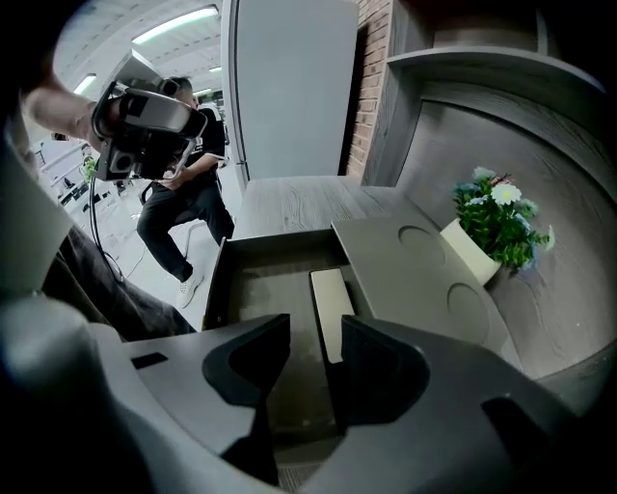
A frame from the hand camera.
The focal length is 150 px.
Distance of the open dark drawer at (254, 288) from camera < 23 centimetres? Return a boolean.
Answer: True
Tell me if point (329, 153) is farther away than point (201, 274). Return a boolean.
Answer: False
Measure how much further back point (366, 230) is relative to point (429, 286). Answer in centimeters. A rough figure will do. Leave out the unit.
Answer: 6
